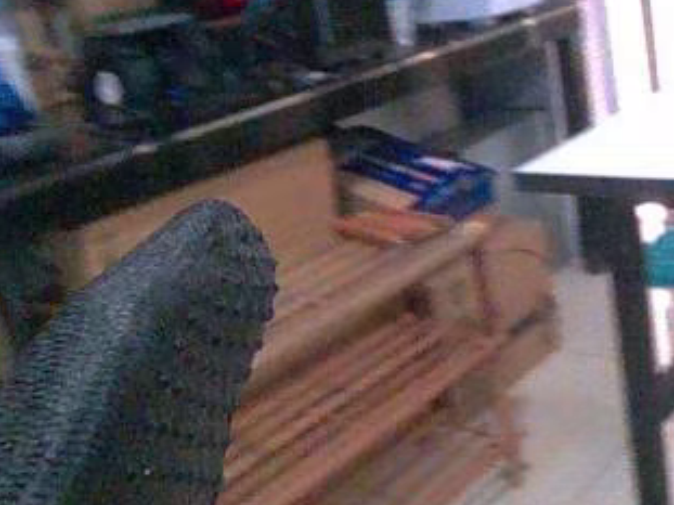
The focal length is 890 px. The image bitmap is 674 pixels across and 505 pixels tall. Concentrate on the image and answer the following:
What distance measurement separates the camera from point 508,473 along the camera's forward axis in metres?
1.358

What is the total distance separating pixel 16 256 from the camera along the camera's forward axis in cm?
102.9

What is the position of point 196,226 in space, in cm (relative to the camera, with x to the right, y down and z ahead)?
(-1.4, -0.3, 9.3)

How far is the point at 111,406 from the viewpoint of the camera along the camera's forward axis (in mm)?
69

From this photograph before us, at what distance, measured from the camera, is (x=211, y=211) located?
9.8 centimetres

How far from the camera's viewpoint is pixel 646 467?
78.3 cm

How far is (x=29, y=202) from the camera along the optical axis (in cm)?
101.8

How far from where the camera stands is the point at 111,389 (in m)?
0.070

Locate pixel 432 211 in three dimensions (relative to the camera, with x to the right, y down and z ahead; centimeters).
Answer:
(14.9, -6.4, 137.2)

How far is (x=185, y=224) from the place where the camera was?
9.4 centimetres

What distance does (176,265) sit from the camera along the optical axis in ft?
0.274

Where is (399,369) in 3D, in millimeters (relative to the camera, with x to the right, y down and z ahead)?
(91, 166, 1267)
